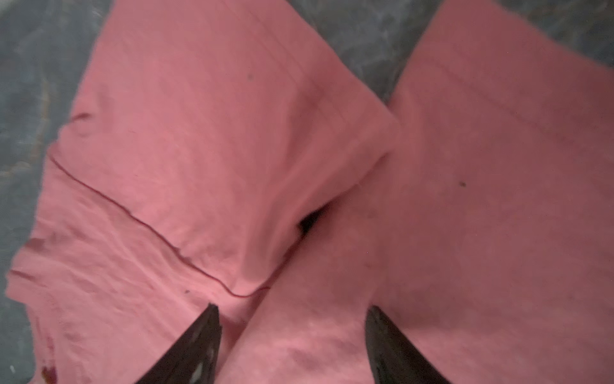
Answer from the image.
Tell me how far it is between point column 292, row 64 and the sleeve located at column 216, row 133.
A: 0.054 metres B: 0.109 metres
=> A: 0.054 metres
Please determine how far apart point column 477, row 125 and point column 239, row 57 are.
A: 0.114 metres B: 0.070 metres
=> A: 0.114 metres
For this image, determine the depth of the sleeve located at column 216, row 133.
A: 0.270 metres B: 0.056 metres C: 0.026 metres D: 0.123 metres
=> D: 0.123 metres
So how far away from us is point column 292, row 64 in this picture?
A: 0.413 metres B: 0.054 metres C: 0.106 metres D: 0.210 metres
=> C: 0.106 metres
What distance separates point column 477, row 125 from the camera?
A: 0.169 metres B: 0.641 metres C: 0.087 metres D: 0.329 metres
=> C: 0.087 metres
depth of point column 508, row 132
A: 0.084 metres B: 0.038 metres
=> A: 0.084 metres
